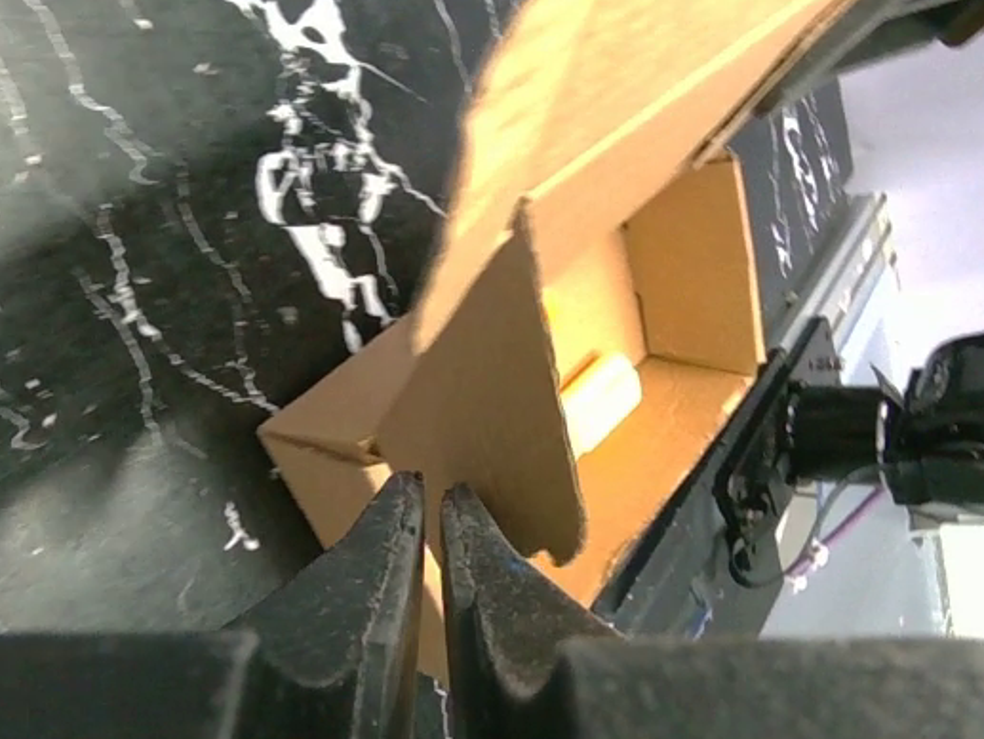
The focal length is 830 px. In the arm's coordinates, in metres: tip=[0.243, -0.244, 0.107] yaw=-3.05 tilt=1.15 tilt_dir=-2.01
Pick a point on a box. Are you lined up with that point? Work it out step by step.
Box: pixel (667, 19)
Going straight down, the gripper lands at: (161, 470)
Error right in the image ≈ -0.009 m, after correcting for the viewing angle (in raw pixels, the point is right of the landing spot)
Error up in the image ≈ 0.067 m
Image right, in the arm's axes = (cos(yaw), sin(yaw)) = (cos(-3.05), sin(-3.05)) = (-0.996, -0.091)
Image up, in the arm's axes = (-sin(yaw), cos(yaw)) = (0.091, -0.996)
Move = error right × image right + error up × image up = -0.009 × (-0.996, -0.091) + 0.067 × (0.091, -0.996) = (0.015, -0.066) m
Goal = tip + move = (0.243, -0.244) + (0.015, -0.066) = (0.258, -0.310) m
Distance to move = √(0.015² + (-0.066)²) = 0.068 m
Lined up (within 0.02 m)? 0.068 ≥ 0.02, so no
